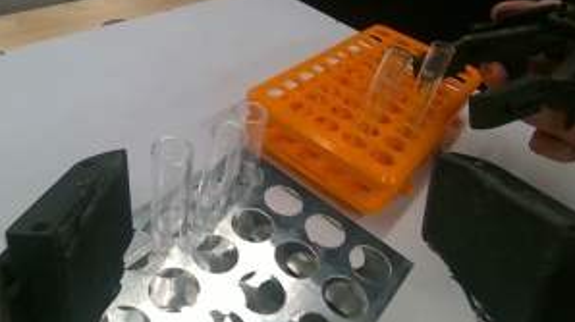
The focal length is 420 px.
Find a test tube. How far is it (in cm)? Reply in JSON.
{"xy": [440, 49], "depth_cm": 26.3}
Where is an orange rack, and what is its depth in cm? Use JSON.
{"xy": [311, 97], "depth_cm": 32.4}
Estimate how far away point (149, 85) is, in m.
0.373
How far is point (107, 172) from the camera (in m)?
0.087
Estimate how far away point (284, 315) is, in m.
0.153
